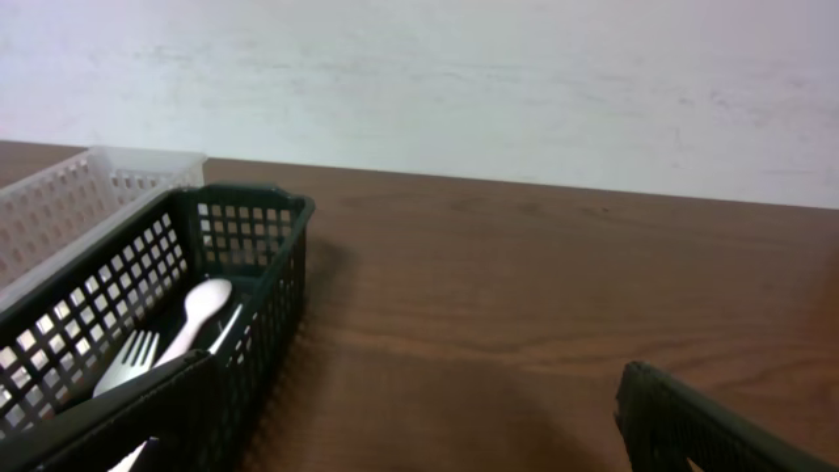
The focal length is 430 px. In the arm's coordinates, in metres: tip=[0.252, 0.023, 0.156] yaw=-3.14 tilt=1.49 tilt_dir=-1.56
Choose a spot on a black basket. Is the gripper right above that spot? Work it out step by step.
Black basket: at (216, 230)
Where the gripper would land: below the image
Offset right in the image ≈ -0.178 m
Offset up in the image ≈ 0.258 m
Image right, in the arm's axes = (cos(yaw), sin(yaw)) = (cos(-3.14), sin(-3.14)) = (-1.000, -0.002)
Image up, in the arm's axes = (-sin(yaw), cos(yaw)) = (0.002, -1.000)
Move = offset right × image right + offset up × image up = -0.178 × (-1.000, -0.002) + 0.258 × (0.002, -1.000) = (0.179, -0.258) m
Goal = tip + move = (0.252, 0.023) + (0.179, -0.258) = (0.431, -0.235) m
Length of the move = √(0.179² + (-0.258)²) = 0.314 m
Lined up (within 0.02 m)? 0.314 ≥ 0.02, so no
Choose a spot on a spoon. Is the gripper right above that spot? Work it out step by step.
Spoon: at (207, 295)
Where the gripper would land: below the image
Offset right in the image ≈ -0.178 m
Offset up in the image ≈ 0.216 m
Image right, in the arm's axes = (cos(yaw), sin(yaw)) = (cos(-3.14), sin(-3.14)) = (-1.000, -0.002)
Image up, in the arm's axes = (-sin(yaw), cos(yaw)) = (0.002, -1.000)
Move = offset right × image right + offset up × image up = -0.178 × (-1.000, -0.002) + 0.216 × (0.002, -1.000) = (0.178, -0.216) m
Goal = tip + move = (0.252, 0.023) + (0.178, -0.216) = (0.430, -0.193) m
Length of the move = √(0.178² + (-0.216)²) = 0.280 m
Lined up (within 0.02 m)? 0.280 ≥ 0.02, so no
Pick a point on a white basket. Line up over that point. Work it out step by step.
White basket: at (66, 205)
Where the gripper would land: below the image
Offset right in the image ≈ -0.317 m
Offset up in the image ≈ 0.273 m
Image right, in the arm's axes = (cos(yaw), sin(yaw)) = (cos(-3.14), sin(-3.14)) = (-1.000, -0.002)
Image up, in the arm's axes = (-sin(yaw), cos(yaw)) = (0.002, -1.000)
Move = offset right × image right + offset up × image up = -0.317 × (-1.000, -0.002) + 0.273 × (0.002, -1.000) = (0.318, -0.272) m
Goal = tip + move = (0.252, 0.023) + (0.318, -0.272) = (0.570, -0.249) m
Length of the move = √(0.318² + (-0.272)²) = 0.418 m
Already lined up (within 0.02 m)? 0.418 ≥ 0.02, so no
